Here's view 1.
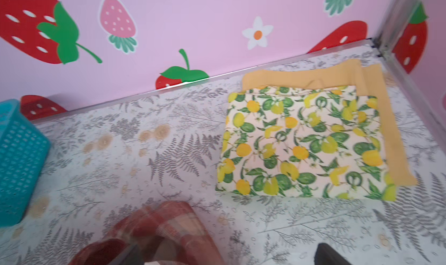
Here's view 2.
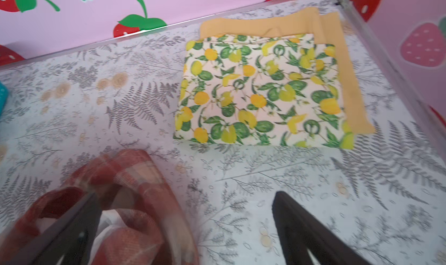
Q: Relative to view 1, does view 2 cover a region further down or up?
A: Down
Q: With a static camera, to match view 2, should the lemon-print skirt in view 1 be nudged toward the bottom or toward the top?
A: Toward the top
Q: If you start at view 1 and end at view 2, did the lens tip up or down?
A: Down
